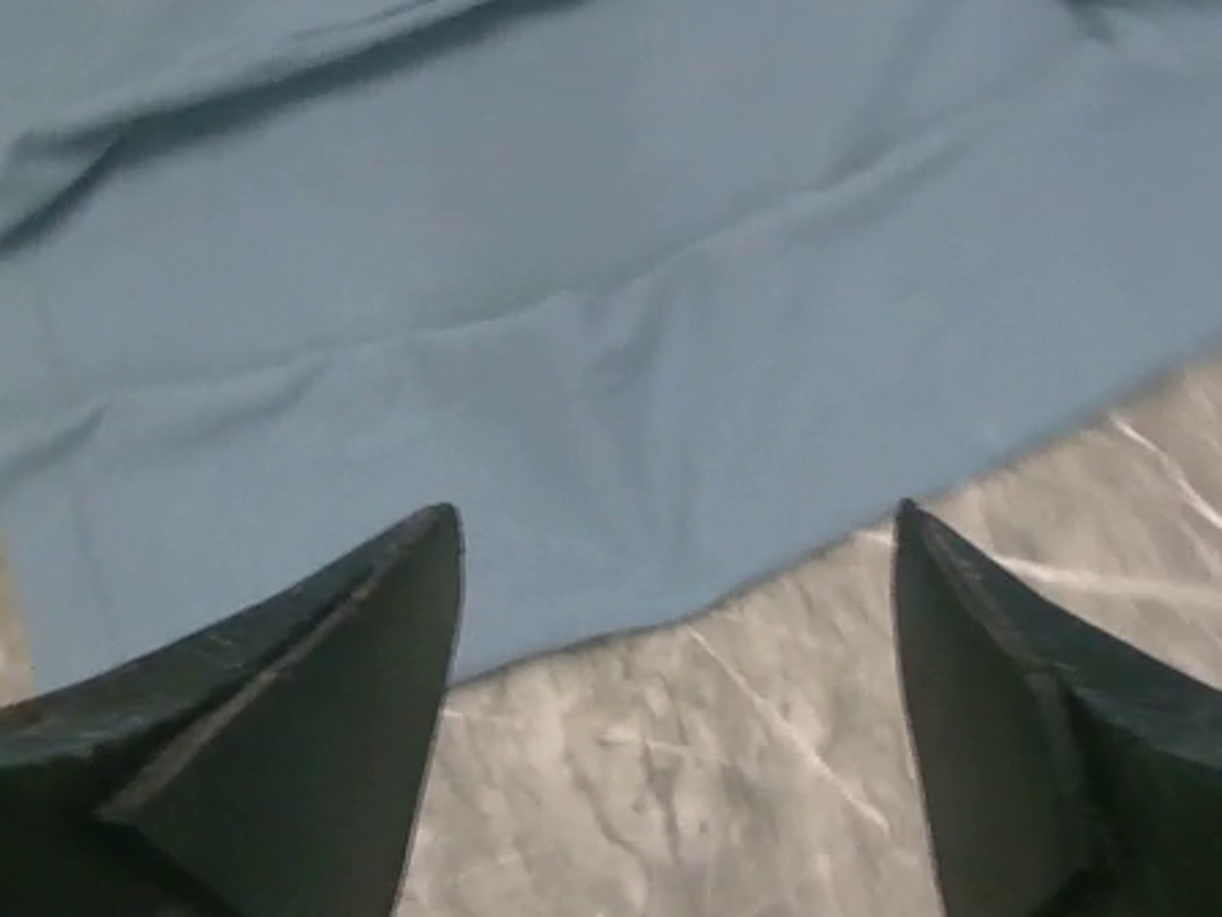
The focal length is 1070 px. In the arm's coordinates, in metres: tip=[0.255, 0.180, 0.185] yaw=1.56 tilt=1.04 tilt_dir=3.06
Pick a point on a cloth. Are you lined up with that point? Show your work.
Cloth: pixel (654, 161)
Spot straight below the gripper: (627, 558)
Offset right in the picture ≈ 0.006 m
Offset up in the picture ≈ 0.124 m
Picture right, in the arm's axes = (cos(yaw), sin(yaw)) = (cos(1.56), sin(1.56)) = (0.011, 1.000)
Picture up, in the arm's axes = (-sin(yaw), cos(yaw)) = (-1.000, 0.011)
Move = offset right × picture right + offset up × picture up = 0.006 × (0.011, 1.000) + 0.124 × (-1.000, 0.011) = (-0.124, 0.007) m
Goal = tip + move = (0.255, 0.180) + (-0.124, 0.007) = (0.131, 0.187) m
Length of the move = √((-0.124)² + 0.007²) = 0.124 m
Lined up (within 0.02 m)? 0.124 ≥ 0.02, so no
